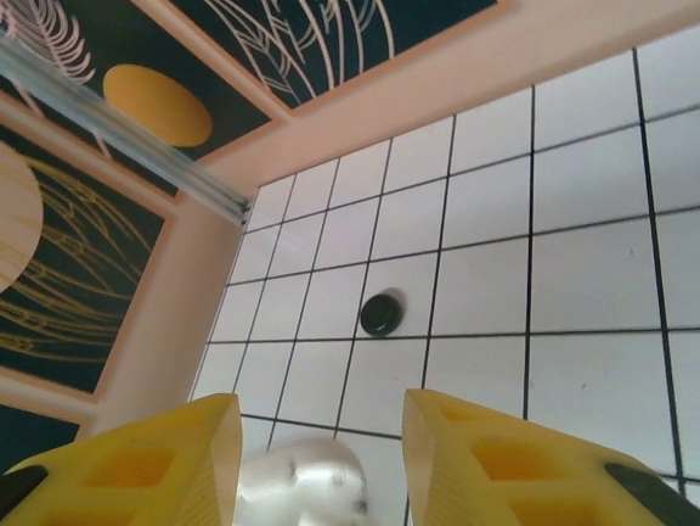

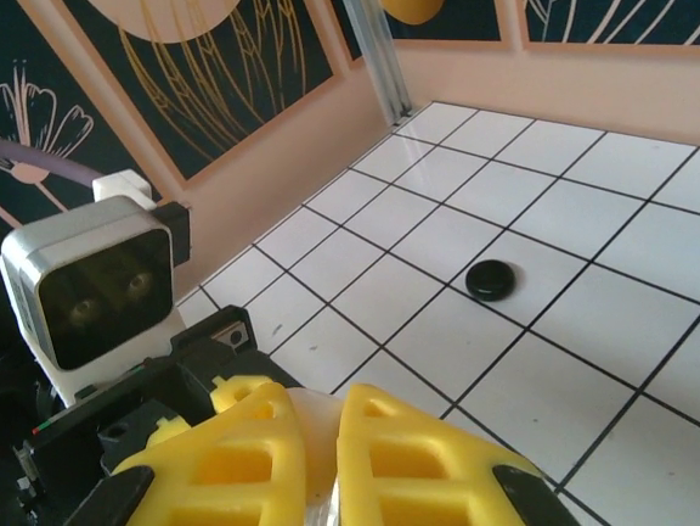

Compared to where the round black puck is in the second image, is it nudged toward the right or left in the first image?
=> Left
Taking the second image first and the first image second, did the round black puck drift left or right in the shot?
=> Left
